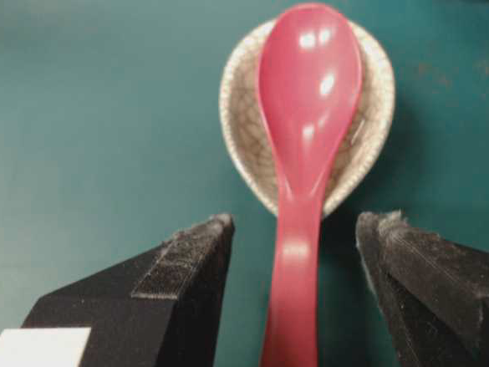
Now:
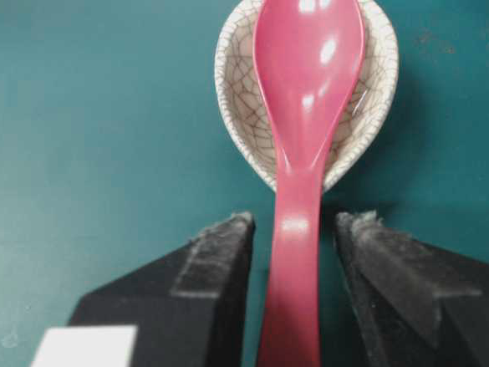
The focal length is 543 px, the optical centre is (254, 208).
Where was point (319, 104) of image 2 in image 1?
[319, 133]
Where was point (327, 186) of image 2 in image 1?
[326, 211]
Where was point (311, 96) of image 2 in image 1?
[311, 126]
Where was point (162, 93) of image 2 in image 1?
[170, 124]
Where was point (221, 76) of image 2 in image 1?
[226, 108]
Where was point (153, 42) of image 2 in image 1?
[162, 76]
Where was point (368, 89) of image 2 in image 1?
[365, 119]
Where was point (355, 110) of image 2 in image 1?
[354, 139]
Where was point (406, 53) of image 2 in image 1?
[403, 85]
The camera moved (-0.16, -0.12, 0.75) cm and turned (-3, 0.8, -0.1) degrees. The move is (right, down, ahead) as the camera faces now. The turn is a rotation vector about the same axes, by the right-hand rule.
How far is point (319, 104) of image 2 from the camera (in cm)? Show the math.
Same point in image 1: (319, 133)
Lens distortion: small
Without the rotation = (319, 133) rotated by (3, -0.8, 0.1) degrees = (312, 104)
Parallax in x = 312 - 319 = -7 px, too small to triangulate
Estimated depth: about 18.7 cm
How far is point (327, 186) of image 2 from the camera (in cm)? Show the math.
Same point in image 1: (326, 211)
Lens distortion: small
Without the rotation = (326, 211) rotated by (3, -0.8, 0.1) degrees = (318, 183)
Parallax in x = 318 - 327 = -9 px, too small to triangulate
Estimated depth: about 17.9 cm
